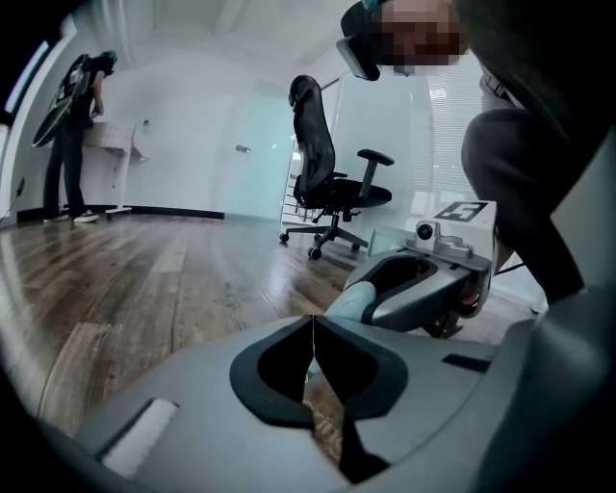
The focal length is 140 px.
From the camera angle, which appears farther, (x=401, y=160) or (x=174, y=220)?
(x=174, y=220)

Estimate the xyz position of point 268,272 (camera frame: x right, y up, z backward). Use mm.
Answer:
(-134, -93, -478)

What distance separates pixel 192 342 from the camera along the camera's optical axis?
0.157 m

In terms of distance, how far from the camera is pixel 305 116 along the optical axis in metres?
0.732

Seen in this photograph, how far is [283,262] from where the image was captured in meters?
0.617

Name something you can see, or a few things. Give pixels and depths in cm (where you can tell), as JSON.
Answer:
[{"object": "person", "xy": [72, 126]}, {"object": "office chair", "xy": [327, 177], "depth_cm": 71.8}]

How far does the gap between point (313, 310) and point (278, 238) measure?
90.9cm

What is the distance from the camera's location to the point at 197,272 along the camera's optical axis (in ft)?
1.189

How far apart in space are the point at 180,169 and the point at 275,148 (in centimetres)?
145.4

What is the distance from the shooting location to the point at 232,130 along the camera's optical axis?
163.3 centimetres

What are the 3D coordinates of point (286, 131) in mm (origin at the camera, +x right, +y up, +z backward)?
(-356, 1937, -2072)

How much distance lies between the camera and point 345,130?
141.3 centimetres

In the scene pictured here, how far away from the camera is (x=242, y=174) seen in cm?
192.8

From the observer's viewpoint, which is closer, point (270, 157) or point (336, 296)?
point (336, 296)

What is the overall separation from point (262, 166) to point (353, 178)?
1477 mm

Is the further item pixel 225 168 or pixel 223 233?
pixel 225 168

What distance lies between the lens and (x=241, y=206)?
206.7 centimetres

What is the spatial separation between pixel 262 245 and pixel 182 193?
1721mm
